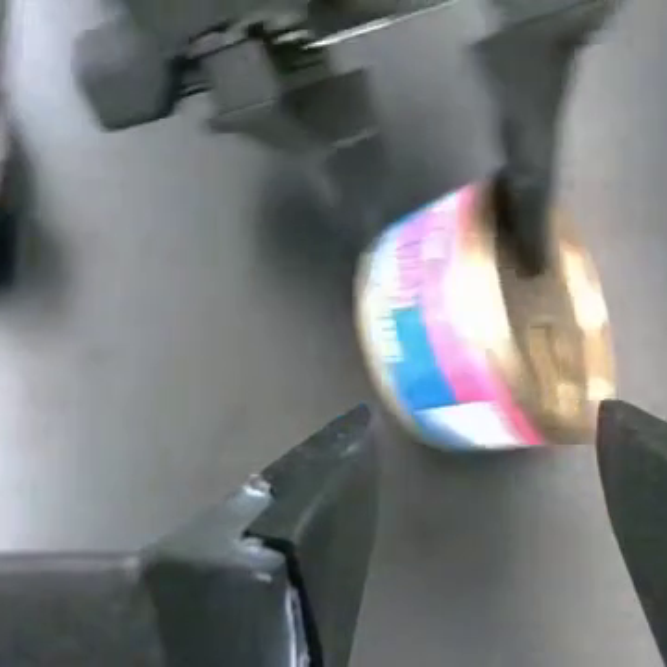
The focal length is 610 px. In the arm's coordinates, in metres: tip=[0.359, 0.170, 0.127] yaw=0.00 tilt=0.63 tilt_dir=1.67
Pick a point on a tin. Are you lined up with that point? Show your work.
Tin: pixel (480, 343)
Where the gripper would land if lowered vertically: (475, 468)
Error right in the picture ≈ 0.001 m
Error up in the picture ≈ 0.027 m
Picture right, in the arm's axes = (cos(yaw), sin(yaw)) = (cos(0.00), sin(0.00)) = (1.000, 0.000)
Picture up, in the arm's axes = (-sin(yaw), cos(yaw)) = (0.000, 1.000)
Move = error right × picture right + error up × picture up = 0.001 × (1.000, 0.000) + 0.027 × (0.000, 1.000) = (0.001, 0.027) m
New position = tip + move = (0.359, 0.170) + (0.001, 0.027) = (0.360, 0.197) m
Length of the move = √(0.001² + 0.027²) = 0.027 m
Lined up (within 0.02 m)? 0.027 ≥ 0.02, so no
